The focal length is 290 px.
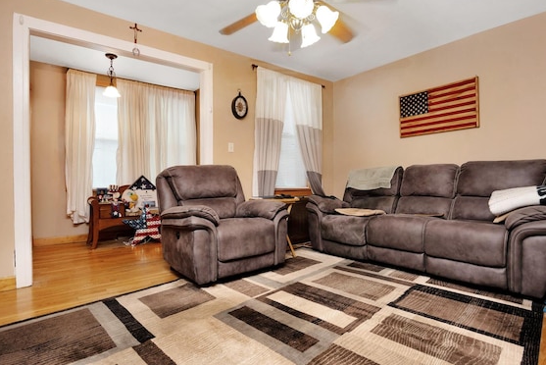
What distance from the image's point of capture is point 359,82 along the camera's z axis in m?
4.46

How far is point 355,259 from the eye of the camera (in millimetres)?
3015

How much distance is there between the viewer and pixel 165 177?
289cm

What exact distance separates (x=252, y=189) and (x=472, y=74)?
9.89 feet

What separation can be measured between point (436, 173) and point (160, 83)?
15.2 feet

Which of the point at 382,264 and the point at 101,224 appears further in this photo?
the point at 101,224

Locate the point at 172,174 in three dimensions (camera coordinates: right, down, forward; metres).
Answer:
(-0.99, -0.08, 2.90)

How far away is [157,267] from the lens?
2960mm

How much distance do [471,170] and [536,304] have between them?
55.5 inches

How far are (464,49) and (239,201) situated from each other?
3153 mm

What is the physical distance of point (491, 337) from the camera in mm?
1474

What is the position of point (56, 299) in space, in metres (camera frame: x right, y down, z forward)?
(-1.56, 0.85, 2.17)

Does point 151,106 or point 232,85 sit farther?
point 151,106

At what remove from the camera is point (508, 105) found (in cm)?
293

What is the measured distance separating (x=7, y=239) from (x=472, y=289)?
3.77 metres

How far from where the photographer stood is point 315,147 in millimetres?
4557

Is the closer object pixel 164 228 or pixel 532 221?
pixel 532 221

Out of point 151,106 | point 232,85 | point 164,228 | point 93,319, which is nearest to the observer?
point 93,319

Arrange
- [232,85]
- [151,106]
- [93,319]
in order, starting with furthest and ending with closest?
[151,106]
[232,85]
[93,319]

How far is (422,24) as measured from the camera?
117 inches

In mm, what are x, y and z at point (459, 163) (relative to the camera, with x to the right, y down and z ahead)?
(2252, -230, 3343)

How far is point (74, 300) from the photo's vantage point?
2.14 m

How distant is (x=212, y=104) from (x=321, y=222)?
76.6 inches
